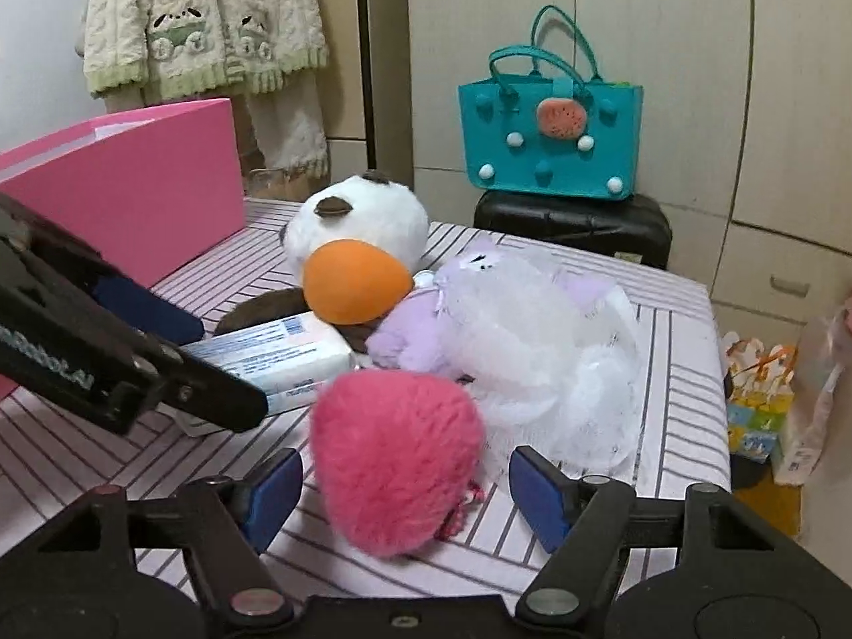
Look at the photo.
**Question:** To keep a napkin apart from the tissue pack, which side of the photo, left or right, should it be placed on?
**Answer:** right

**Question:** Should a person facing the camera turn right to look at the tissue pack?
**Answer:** yes

